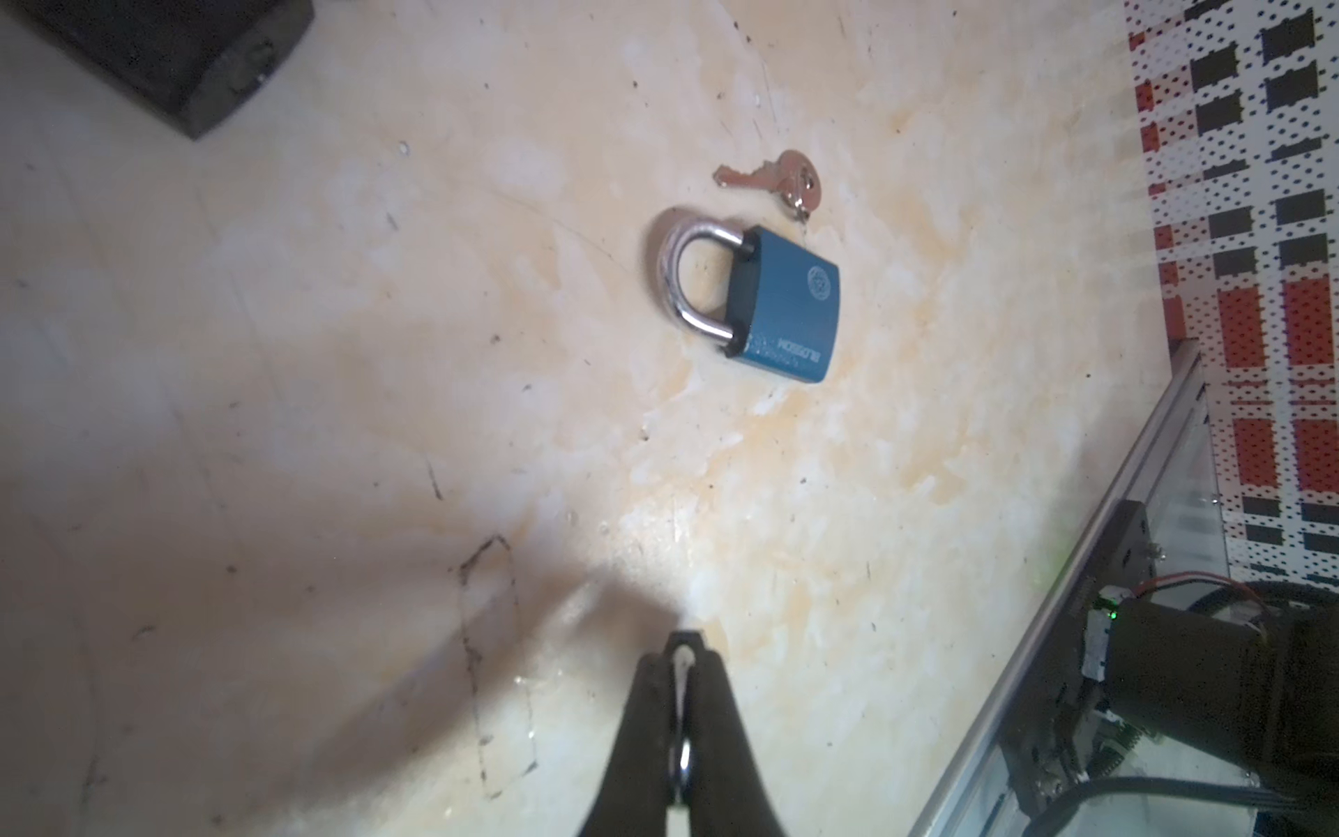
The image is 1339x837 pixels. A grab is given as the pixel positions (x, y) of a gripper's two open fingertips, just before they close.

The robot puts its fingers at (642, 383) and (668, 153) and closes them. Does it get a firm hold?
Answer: No

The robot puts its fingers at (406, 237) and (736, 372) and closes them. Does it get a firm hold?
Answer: No

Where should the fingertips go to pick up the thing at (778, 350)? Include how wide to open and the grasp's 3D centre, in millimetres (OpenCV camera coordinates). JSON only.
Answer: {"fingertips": [[732, 404], [759, 202]], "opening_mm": 59, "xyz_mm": [20, -32, 144]}

